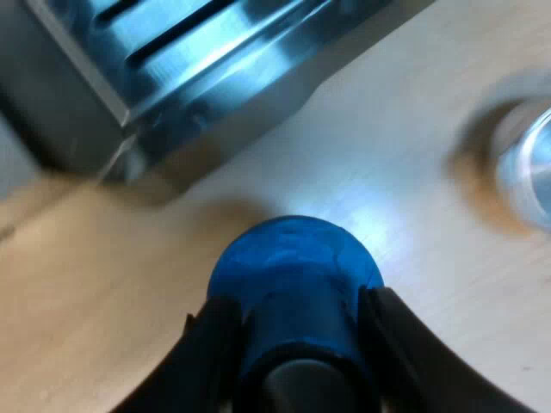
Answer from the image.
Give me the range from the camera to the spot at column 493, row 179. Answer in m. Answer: About 0.228 meters.
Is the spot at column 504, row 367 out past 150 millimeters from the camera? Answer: yes
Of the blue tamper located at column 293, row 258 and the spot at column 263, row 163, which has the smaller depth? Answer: The closer one is the blue tamper located at column 293, row 258.
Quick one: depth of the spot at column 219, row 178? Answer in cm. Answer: I'd say 21.9 centimeters.
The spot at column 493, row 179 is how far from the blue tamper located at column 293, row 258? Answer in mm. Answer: It's about 132 millimeters.
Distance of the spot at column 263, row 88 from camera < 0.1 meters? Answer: no
